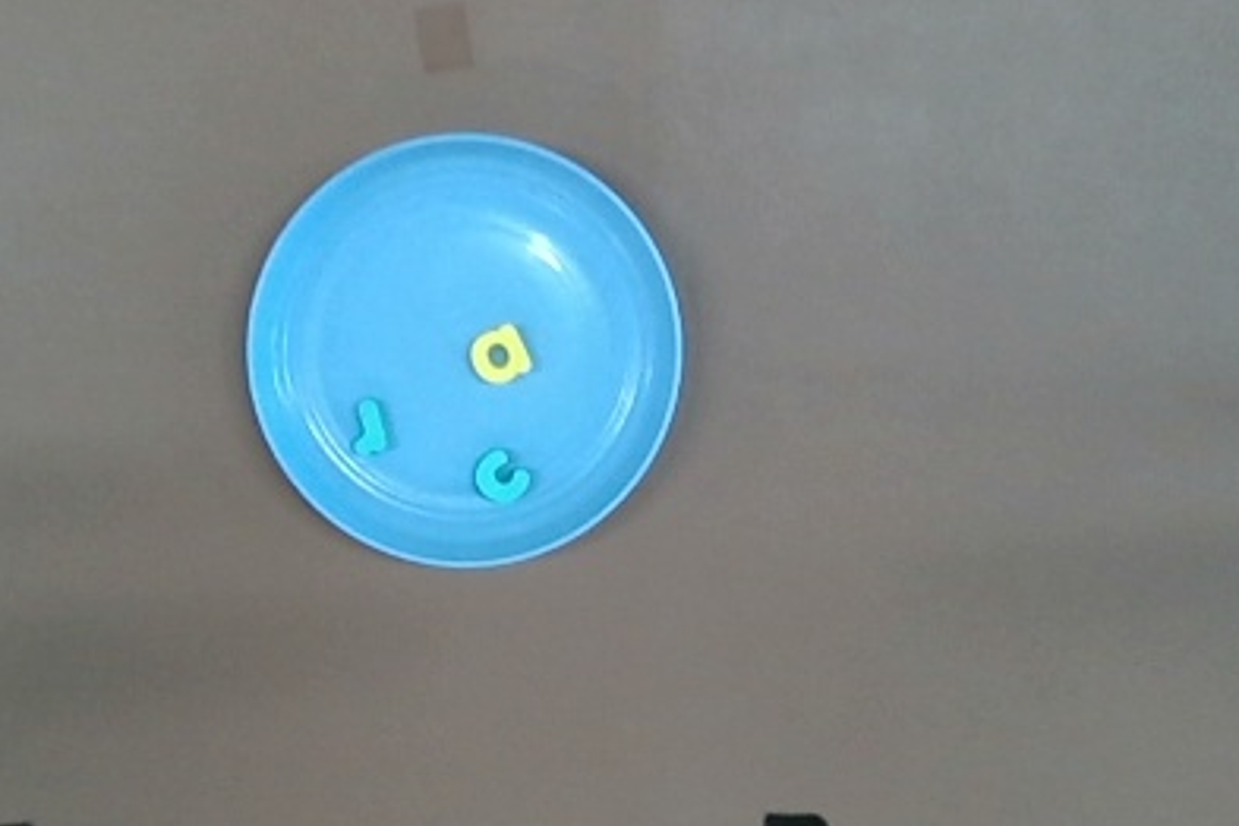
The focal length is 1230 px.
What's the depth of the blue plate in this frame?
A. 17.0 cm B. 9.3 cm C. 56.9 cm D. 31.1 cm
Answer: C
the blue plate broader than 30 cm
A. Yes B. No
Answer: B
